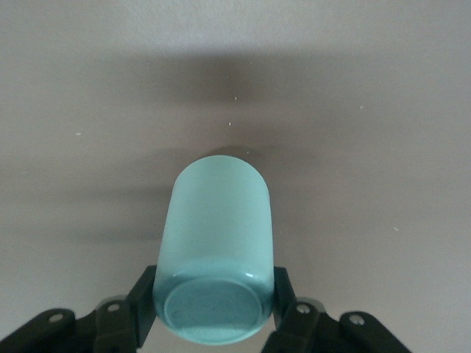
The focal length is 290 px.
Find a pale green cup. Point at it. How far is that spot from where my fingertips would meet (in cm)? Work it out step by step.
Where the fingertips would meet: at (218, 281), depth ≈ 16.4 cm
Pale green cup: at (213, 284), depth ≈ 12.0 cm
Ahead = object depth − fingertip depth = 12.0 − 16.4 = -4.4 cm
Right of the fingertips ≈ 0.1 cm
Down from the fingertips ≈ -1.4 cm
Straight-line distance = √(ahead² + right² + down²) = √((-4.4)² + 0.1² + (-1.4)²) = 4.6 cm
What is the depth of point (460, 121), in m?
0.208
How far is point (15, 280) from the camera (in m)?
0.269
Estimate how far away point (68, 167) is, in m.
0.218
